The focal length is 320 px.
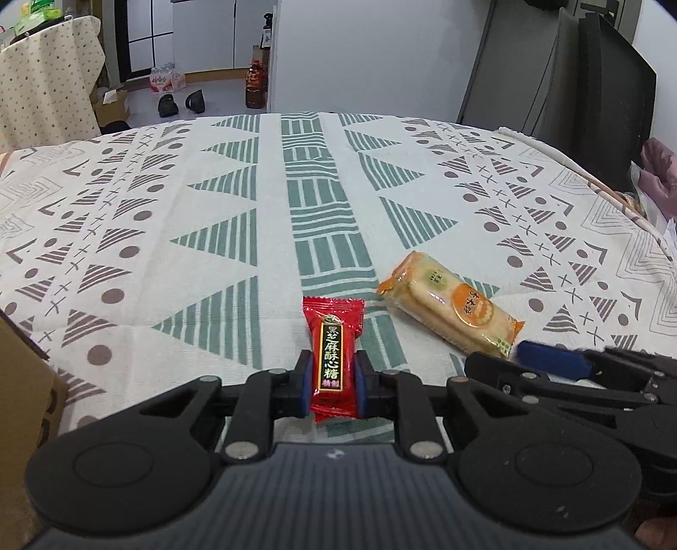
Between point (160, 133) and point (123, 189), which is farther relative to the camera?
point (160, 133)

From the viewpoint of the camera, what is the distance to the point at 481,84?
3.753 feet

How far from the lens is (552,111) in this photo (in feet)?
1.484

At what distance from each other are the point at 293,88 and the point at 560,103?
1106mm

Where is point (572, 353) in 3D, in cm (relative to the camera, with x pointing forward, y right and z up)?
(14.0, 13.6, -4.1)

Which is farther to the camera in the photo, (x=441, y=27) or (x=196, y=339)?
(x=441, y=27)

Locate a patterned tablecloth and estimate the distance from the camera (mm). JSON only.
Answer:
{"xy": [169, 220], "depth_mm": 243}

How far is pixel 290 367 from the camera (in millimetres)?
173

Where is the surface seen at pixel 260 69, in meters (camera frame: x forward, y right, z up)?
(1.399, -0.403, 1.165)

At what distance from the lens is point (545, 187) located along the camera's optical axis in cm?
35.8

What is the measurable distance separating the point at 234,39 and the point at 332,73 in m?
1.319

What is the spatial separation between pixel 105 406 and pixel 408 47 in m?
1.521

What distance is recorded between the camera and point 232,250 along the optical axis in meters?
0.229

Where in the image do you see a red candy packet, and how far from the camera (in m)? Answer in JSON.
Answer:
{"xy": [334, 360], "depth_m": 0.145}

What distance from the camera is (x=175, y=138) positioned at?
0.345 meters

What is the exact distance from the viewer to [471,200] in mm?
309

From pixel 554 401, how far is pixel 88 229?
0.362 m

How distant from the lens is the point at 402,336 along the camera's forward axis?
0.634 feet

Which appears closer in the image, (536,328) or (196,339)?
(196,339)
